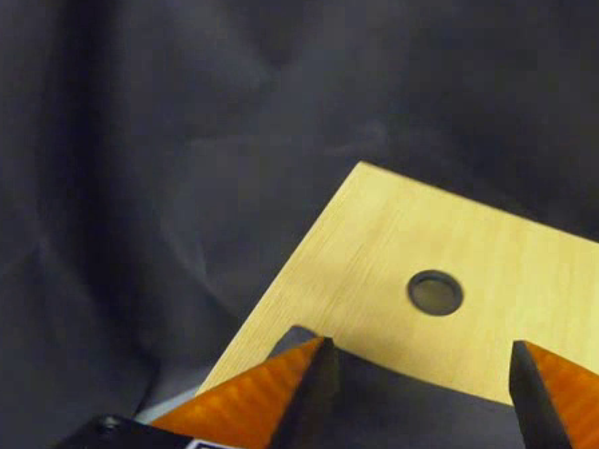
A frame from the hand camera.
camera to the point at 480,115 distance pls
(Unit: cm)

around 43.3 centimetres

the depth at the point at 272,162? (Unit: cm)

around 65.1 centimetres

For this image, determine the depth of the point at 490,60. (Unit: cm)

around 37.2 centimetres

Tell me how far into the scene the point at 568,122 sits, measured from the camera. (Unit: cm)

around 36.4 centimetres

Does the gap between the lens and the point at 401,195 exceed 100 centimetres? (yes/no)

no

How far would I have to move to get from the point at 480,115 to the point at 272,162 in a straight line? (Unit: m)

around 0.329 metres

